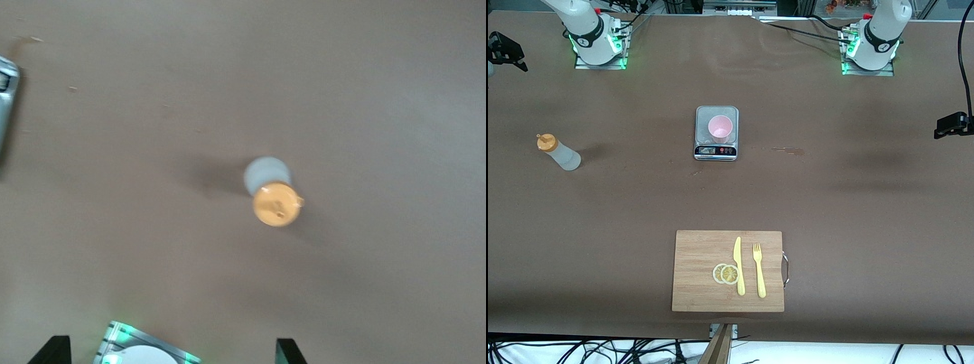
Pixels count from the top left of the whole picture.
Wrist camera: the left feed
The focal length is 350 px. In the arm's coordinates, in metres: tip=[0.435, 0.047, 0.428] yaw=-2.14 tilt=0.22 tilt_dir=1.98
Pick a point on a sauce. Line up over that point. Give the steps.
Sauce: at (273, 194)
Going straight down, the gripper lands at: (221, 177)
Gap right in the picture ≈ 0.070 m
Gap up in the picture ≈ 0.010 m (measured in the arm's xy plane; from this camera angle, the point appears below the landing spot)
Picture right, in the arm's axes = (cos(yaw), sin(yaw)) = (cos(-2.14), sin(-2.14)) = (-0.539, -0.842)
Picture up, in the arm's axes = (-sin(yaw), cos(yaw)) = (0.842, -0.539)
Move = gap right × picture right + gap up × picture up = 0.070 × (-0.539, -0.842) + 0.010 × (0.842, -0.539) = (-0.029, -0.064) m
Target = tip + move = (0.435, 0.047) + (-0.029, -0.064) = (0.406, -0.017) m
Distance to move = √((-0.029)² + (-0.064)²) = 0.070 m
Lined up before the move (within 0.02 m)? 0.070 ≥ 0.02, so no
